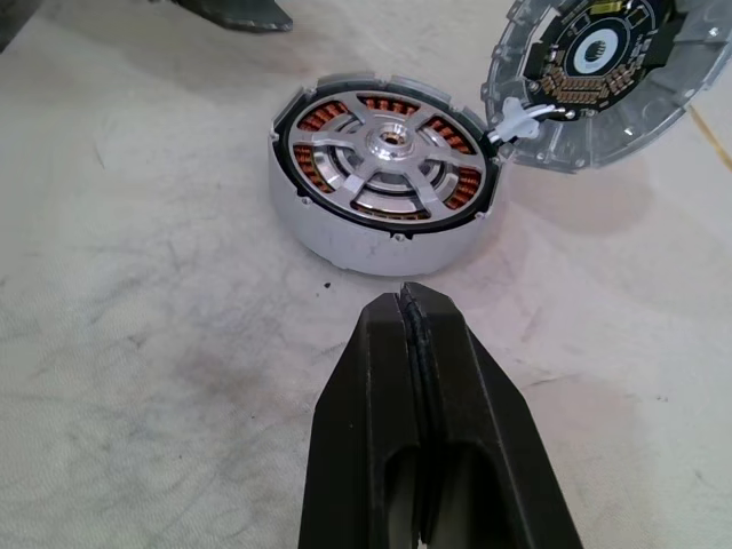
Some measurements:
**What's the camera's distance to the spot at pixel (606, 439)? Answer in metres.**
The distance from the camera to the spot at pixel (606, 439) is 0.149 meters.

**I'd like to know which is nearer the camera: the spot at pixel (589, 144) or the spot at pixel (193, 92).**
Looking at the spot at pixel (589, 144) and the spot at pixel (193, 92), what sits nearer the lens is the spot at pixel (589, 144).

**Determine whether the spot at pixel (661, 225) or the spot at pixel (355, 276) is closer to the camera.**
Between the spot at pixel (661, 225) and the spot at pixel (355, 276), the one more in the foreground is the spot at pixel (355, 276).

**Quick check: how far is the spot at pixel (606, 439) from the spot at pixel (193, 92)? Answer in metres.**
distance from the spot at pixel (606, 439) to the spot at pixel (193, 92) is roughly 0.236 meters

**I'd like the distance from the camera to the spot at pixel (223, 304). Answer in metres.**
The camera sees the spot at pixel (223, 304) at a depth of 0.160 meters.

